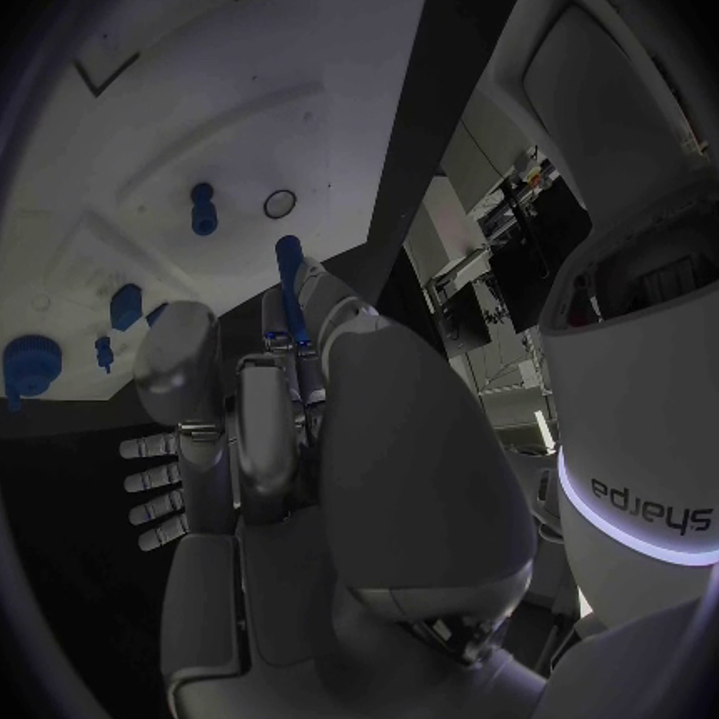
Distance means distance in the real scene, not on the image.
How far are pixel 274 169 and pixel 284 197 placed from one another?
22 mm

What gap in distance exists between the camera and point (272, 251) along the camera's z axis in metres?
0.170

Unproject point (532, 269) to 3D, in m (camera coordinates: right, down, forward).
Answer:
(0.773, -0.326, 0.805)

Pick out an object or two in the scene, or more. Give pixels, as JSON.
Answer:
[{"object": "blue peg", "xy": [289, 269]}]

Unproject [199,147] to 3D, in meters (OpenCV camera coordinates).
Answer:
(-0.071, -0.077, 0.069)

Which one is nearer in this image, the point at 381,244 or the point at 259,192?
the point at 259,192

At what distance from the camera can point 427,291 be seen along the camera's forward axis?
4.538 feet

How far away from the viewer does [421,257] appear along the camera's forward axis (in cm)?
130.9

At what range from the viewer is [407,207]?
22.6 cm

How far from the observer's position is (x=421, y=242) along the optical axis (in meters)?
1.267

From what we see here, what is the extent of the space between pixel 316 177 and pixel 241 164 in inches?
2.02

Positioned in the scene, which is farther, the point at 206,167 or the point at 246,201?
the point at 246,201

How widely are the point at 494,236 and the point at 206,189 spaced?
2966 millimetres

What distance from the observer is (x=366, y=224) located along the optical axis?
21.5 centimetres

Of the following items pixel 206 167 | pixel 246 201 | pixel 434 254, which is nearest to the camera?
pixel 206 167

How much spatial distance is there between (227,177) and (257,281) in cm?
11.1

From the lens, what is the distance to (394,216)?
0.748 ft

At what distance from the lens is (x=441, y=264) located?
1263 mm
